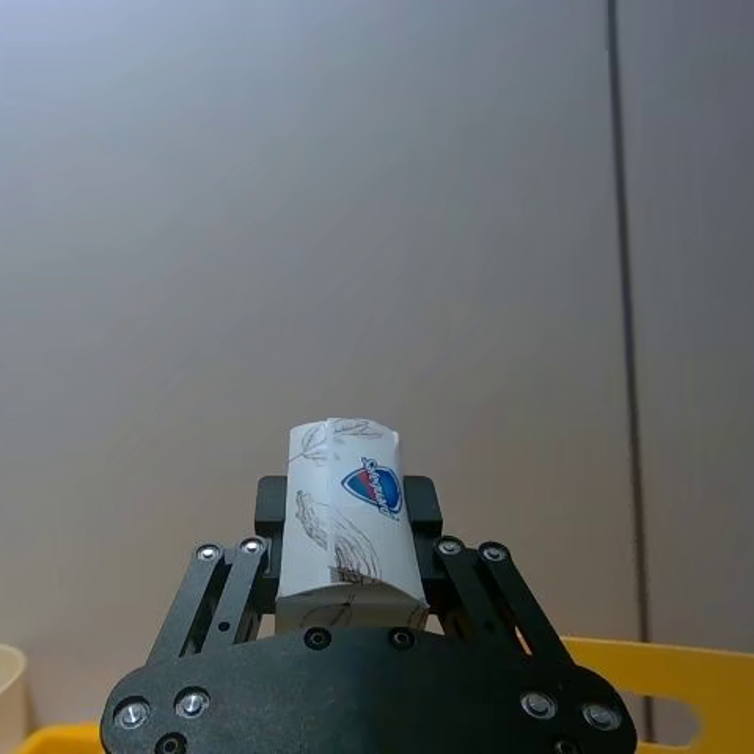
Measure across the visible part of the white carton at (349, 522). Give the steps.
Physical size: about 3.1 cm
Edge pixels: (284, 525), (408, 521)
Size in the image = sqrt((408 - 284)^2 + (525 - 521)^2) = 124 px
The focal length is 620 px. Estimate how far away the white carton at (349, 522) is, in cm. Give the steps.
Depth = focal length * physical size / size in the image = 620 * 3.1 / 124 = 15.5 cm
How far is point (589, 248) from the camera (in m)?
0.391
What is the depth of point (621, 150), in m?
0.382
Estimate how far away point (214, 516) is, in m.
0.453
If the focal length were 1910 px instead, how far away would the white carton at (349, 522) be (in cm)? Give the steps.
Depth = focal length * physical size / size in the image = 1910 * 3.1 / 124 = 47.8 cm
